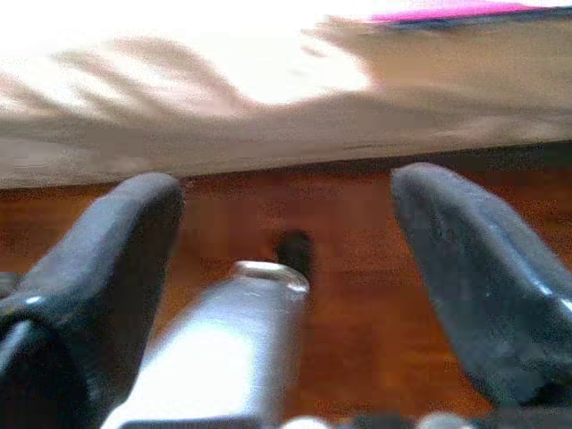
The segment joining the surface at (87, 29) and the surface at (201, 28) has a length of 85 mm.
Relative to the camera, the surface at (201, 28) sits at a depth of 256 mm.
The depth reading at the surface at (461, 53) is 251 mm.
